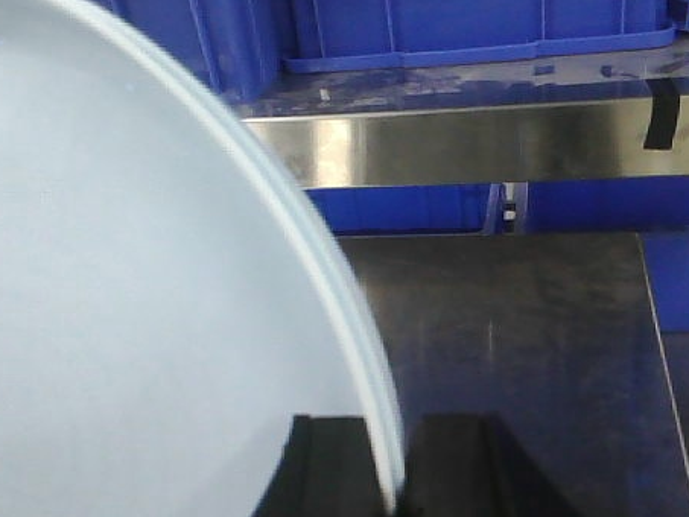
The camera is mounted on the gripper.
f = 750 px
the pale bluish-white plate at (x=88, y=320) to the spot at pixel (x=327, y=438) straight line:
70 millimetres
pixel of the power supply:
can't see any power supply
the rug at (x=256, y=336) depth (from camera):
not in this picture
